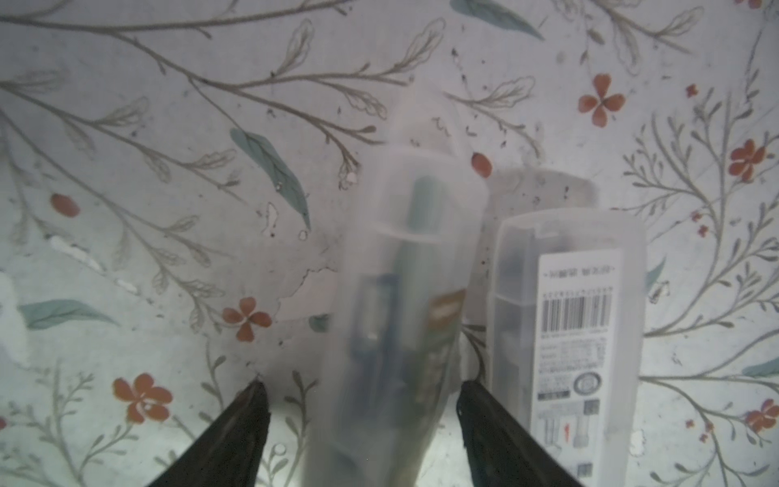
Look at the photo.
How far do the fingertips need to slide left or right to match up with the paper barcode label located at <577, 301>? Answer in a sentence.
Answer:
The lateral shift required before the jaws line up with the paper barcode label located at <577, 301> is 6.2 cm right.
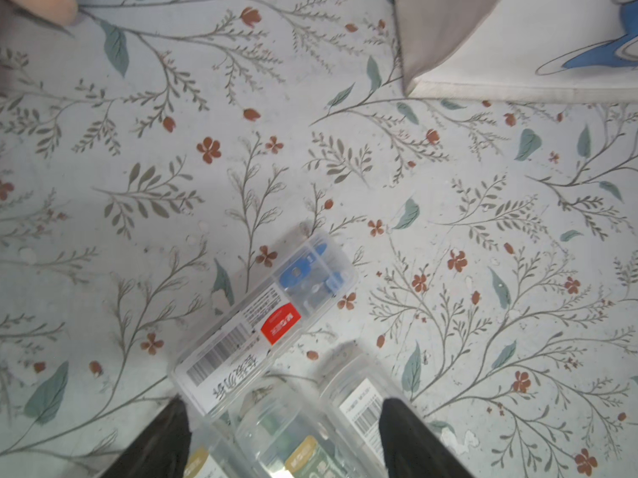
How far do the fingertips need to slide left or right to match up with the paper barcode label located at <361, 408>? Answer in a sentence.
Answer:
The lateral shift required before the jaws line up with the paper barcode label located at <361, 408> is 4.2 cm right.
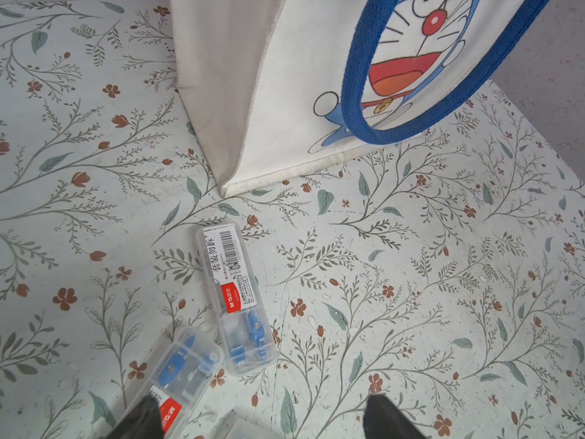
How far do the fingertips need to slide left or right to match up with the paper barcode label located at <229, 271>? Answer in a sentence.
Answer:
The lateral shift required before the jaws line up with the paper barcode label located at <229, 271> is 3.7 cm left.
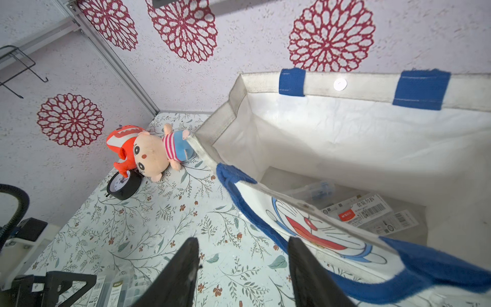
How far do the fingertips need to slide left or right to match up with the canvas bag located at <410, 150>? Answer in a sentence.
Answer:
The lateral shift required before the jaws line up with the canvas bag located at <410, 150> is 19.8 cm right.
